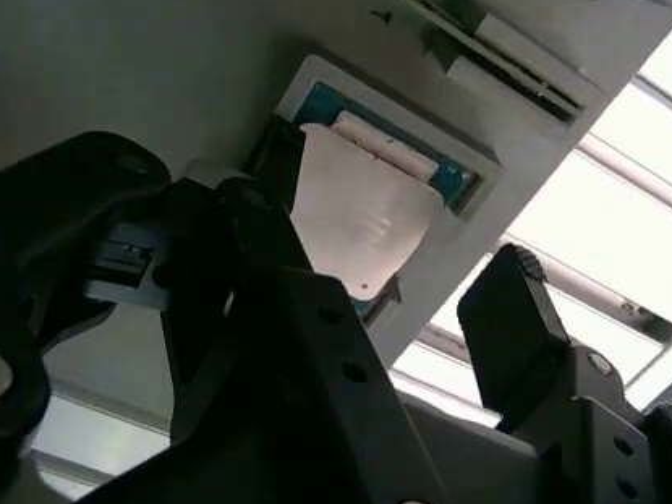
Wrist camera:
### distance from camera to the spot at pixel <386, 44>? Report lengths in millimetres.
156 millimetres

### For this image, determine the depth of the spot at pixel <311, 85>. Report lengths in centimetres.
14.8 centimetres

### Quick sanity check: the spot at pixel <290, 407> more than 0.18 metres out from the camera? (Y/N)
N

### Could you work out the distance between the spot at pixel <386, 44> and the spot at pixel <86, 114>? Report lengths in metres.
0.078 metres

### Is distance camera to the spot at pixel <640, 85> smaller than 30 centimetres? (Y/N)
Y

